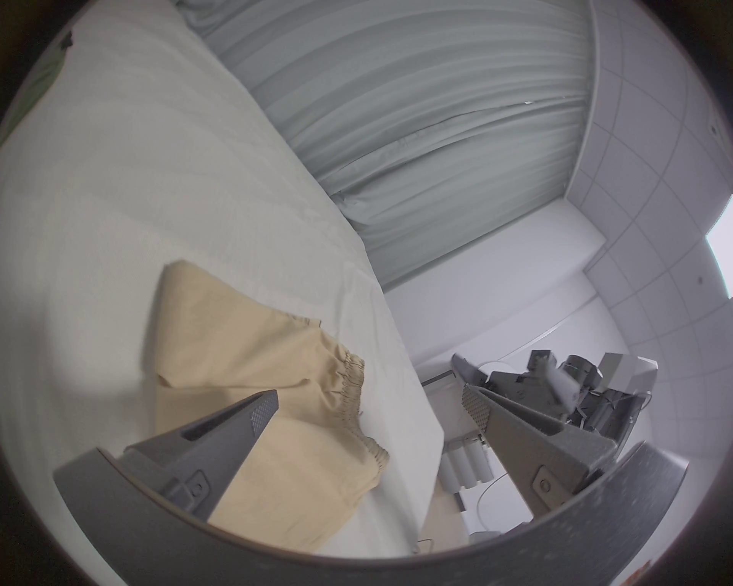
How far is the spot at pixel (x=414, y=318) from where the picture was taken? 204.3 cm.
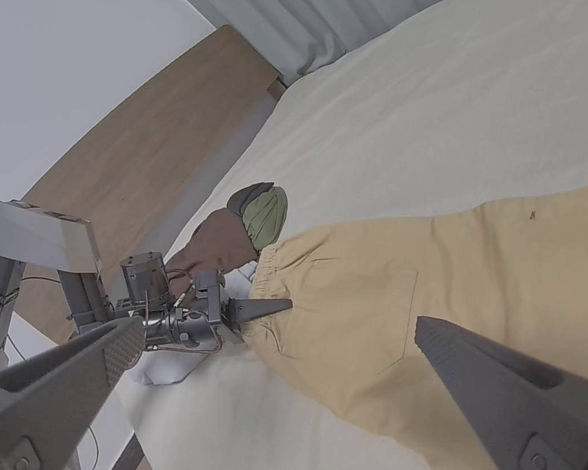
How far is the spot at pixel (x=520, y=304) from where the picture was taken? 20.4 cm.
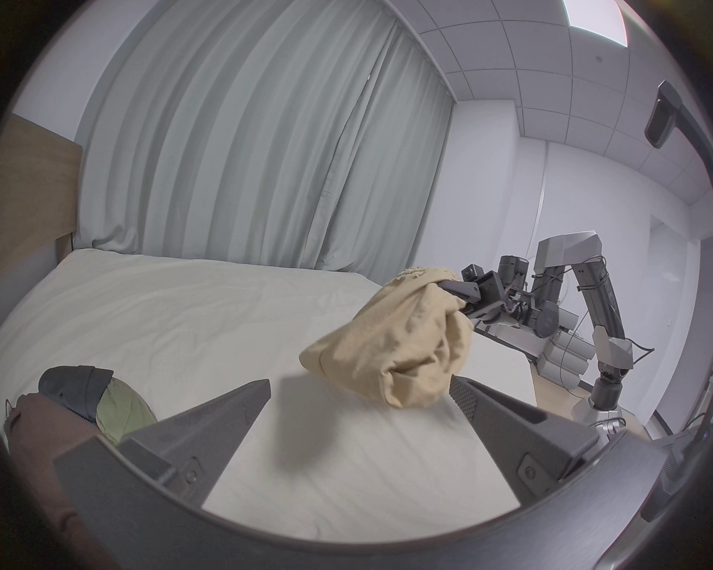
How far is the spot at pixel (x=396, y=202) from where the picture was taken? 176.2 cm.
